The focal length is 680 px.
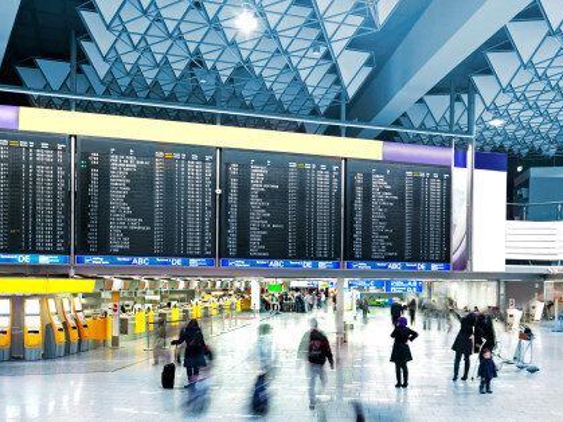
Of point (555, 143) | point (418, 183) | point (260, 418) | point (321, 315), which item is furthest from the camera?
point (321, 315)

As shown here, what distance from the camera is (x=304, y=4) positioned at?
17654 millimetres

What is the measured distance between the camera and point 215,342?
24828mm

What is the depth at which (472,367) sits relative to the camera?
17.5m

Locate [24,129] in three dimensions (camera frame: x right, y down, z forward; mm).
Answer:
(-4849, -1541, 13284)

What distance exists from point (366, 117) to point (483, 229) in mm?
9191

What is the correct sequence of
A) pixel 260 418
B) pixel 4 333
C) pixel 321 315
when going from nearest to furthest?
pixel 260 418 → pixel 4 333 → pixel 321 315

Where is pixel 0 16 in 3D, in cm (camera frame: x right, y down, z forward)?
(-544, -377, 1364)

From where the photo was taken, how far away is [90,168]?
13554mm

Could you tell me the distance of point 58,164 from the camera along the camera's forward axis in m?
13.4

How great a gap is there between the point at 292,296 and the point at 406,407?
4193 cm

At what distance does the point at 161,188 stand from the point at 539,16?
12.2 m

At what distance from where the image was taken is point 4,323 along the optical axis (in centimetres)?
1844

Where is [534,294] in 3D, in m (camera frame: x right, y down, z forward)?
(14.54, 4.84, 38.52)

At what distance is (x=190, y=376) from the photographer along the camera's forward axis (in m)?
14.0

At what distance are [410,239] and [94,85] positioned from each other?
16.6 metres

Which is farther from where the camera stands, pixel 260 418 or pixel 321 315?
pixel 321 315

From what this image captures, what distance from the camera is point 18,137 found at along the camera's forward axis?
13.2 metres

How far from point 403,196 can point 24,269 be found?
805cm

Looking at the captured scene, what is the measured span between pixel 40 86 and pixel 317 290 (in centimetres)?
4430

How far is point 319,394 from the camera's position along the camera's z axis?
12692 mm

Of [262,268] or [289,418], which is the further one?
[262,268]

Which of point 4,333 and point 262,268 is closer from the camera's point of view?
point 262,268
